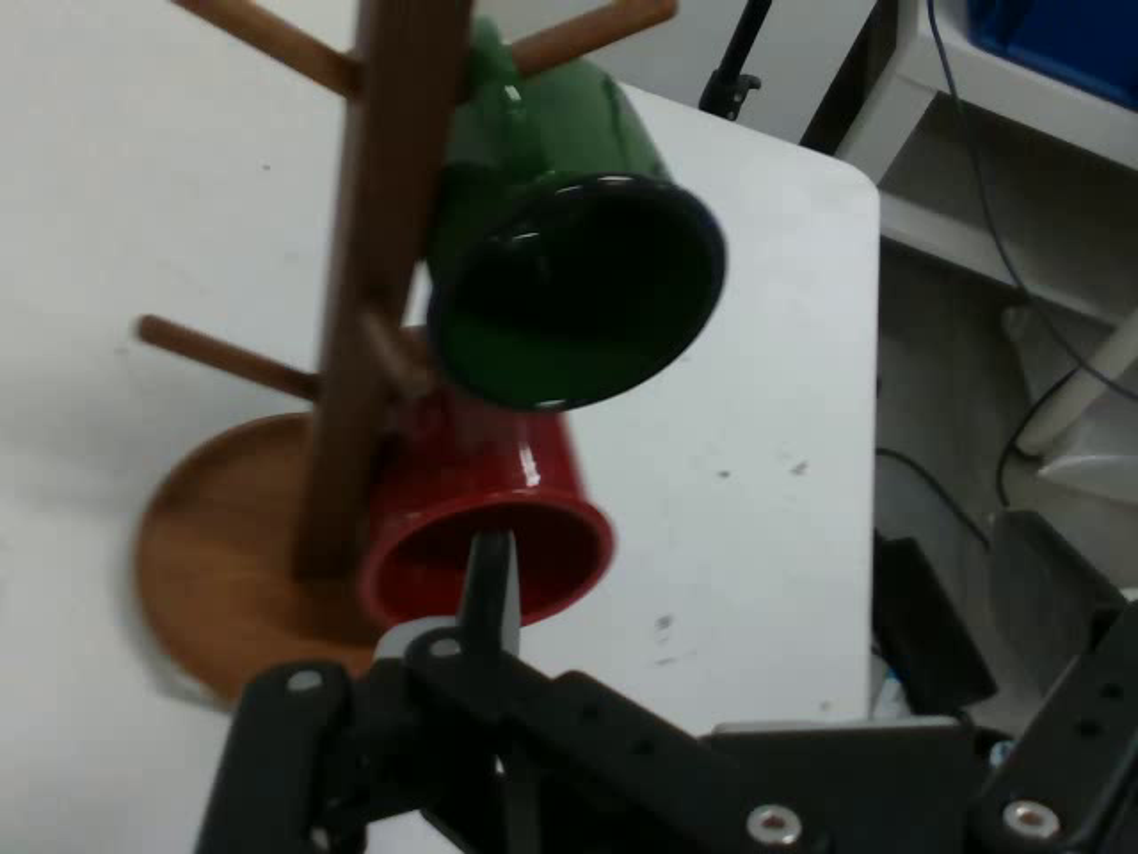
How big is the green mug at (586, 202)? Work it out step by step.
Real span: about 10.2 cm
Edge pixels: (547, 407), (611, 79)
Span in the image = sqrt((611 - 547)^2 + (407 - 79)^2) = 334 px
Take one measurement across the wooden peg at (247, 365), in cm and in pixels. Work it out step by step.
Real span: about 6.3 cm
Edge pixels: (137, 324), (317, 391)
Span in the image = sqrt((317 - 137)^2 + (391 - 324)^2) = 192 px
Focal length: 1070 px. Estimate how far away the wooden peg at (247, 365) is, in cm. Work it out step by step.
Depth = focal length * real span / span in the image = 1070 * 6.3 / 192 = 35.1 cm
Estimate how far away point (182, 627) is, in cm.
43.6
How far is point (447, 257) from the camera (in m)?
0.29
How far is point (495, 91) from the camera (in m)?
0.27
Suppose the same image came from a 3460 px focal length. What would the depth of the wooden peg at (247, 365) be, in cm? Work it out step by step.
Depth = focal length * real span / span in the image = 3460 * 6.3 / 192 = 113.5 cm
